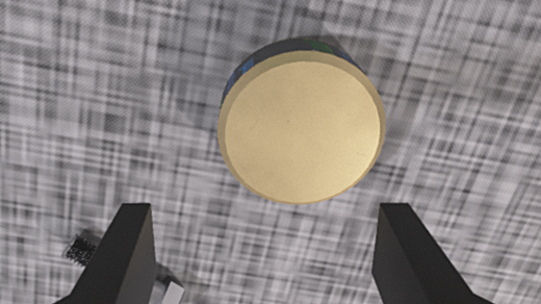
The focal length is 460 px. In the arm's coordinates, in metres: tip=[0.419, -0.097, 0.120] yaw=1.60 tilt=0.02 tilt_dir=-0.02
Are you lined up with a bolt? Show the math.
Bolt: pixel (161, 293)
Going straight down, the gripper lands at: (256, 104)
Error right in the picture ≈ -0.058 m
Error up in the picture ≈ -0.134 m
Picture right, in the arm's axes = (cos(yaw), sin(yaw)) = (cos(1.60), sin(1.60)) = (-0.029, 1.000)
Picture up, in the arm's axes = (-sin(yaw), cos(yaw)) = (-1.000, -0.029)
Move = error right * picture right + error up * picture up = -0.058 * (-0.029, 1.000) + (-0.134) * (-1.000, -0.029) = (0.136, -0.054) m
Goal = tip + move = (0.419, -0.097) + (0.136, -0.054) = (0.555, -0.151) m
Distance to move = sqrt(0.136^2 + (-0.054)^2) = 0.146 m
Lined up (within 0.02 m)? 0.146 >= 0.02, so no
